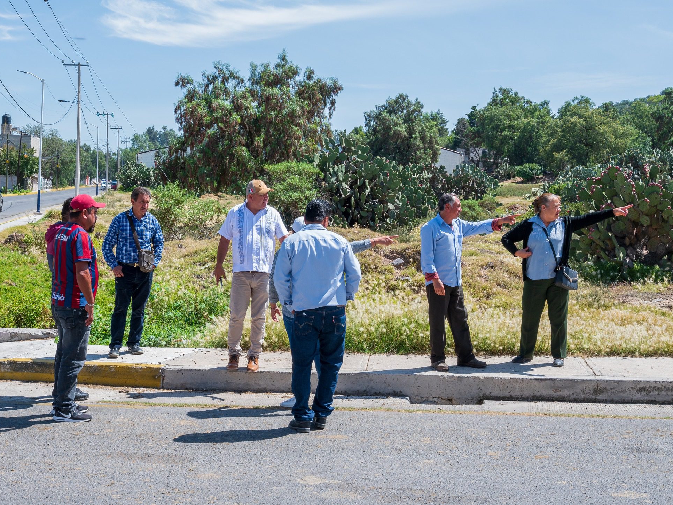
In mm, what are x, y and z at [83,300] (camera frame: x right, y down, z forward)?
(-2116, 399, 5528)

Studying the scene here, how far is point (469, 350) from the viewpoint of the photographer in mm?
6761

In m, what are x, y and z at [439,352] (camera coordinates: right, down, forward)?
(1.04, 1.01, 6.71)

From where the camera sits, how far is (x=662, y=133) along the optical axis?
78040 millimetres

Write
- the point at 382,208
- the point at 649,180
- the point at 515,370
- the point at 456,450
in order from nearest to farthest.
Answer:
the point at 456,450 < the point at 515,370 < the point at 649,180 < the point at 382,208

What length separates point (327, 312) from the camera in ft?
16.9

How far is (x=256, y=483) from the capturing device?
4.07 metres

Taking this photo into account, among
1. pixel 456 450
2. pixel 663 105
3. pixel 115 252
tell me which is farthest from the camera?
pixel 663 105

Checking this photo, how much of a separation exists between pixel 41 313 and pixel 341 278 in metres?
6.44

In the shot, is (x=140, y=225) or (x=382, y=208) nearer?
(x=140, y=225)

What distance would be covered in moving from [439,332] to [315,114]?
30611 mm

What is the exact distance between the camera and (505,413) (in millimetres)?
5770

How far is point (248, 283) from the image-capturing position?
6643 millimetres

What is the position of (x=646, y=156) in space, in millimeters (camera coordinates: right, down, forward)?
(16597, -5158, 35806)

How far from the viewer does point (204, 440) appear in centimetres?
496

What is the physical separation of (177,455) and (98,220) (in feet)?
68.6

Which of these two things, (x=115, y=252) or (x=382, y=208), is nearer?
(x=115, y=252)

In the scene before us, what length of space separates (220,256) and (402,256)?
8.15 metres

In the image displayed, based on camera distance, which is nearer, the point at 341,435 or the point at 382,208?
the point at 341,435

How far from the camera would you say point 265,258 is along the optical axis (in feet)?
21.8

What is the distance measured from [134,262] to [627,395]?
17.0ft

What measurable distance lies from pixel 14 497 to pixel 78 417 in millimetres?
1695

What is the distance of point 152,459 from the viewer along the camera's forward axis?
14.8 feet
